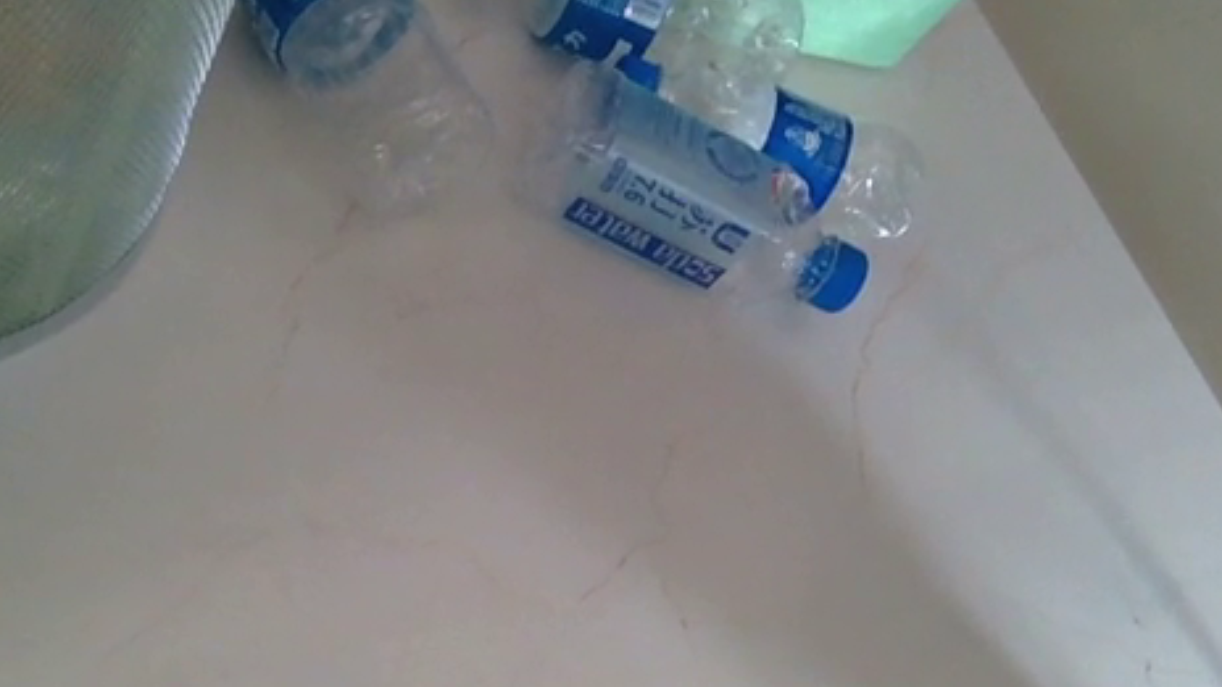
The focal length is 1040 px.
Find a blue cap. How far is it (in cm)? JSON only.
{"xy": [833, 277], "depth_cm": 47.0}
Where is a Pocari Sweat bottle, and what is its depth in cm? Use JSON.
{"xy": [343, 22], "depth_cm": 39.2}
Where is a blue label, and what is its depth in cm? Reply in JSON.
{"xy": [617, 9], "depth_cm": 46.7}
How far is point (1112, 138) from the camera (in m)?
0.716
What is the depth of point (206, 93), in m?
0.416
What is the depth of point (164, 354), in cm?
36.4
